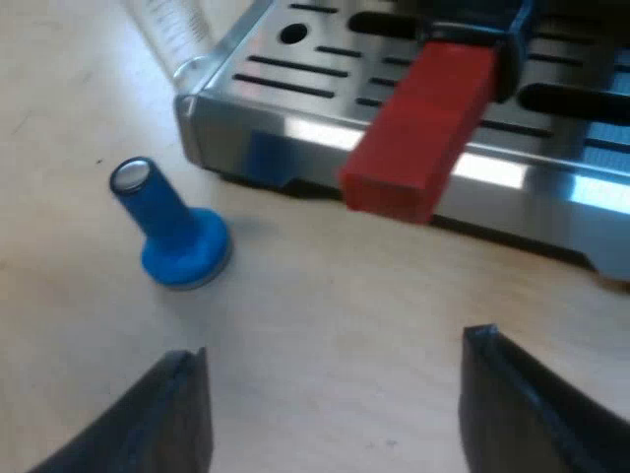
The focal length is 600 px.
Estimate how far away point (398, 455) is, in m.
0.257
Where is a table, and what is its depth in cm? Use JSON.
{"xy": [325, 325], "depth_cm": 30.1}
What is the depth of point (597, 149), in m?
0.252
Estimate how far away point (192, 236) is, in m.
0.323
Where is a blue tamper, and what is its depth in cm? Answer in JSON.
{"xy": [173, 236], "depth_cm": 31.6}
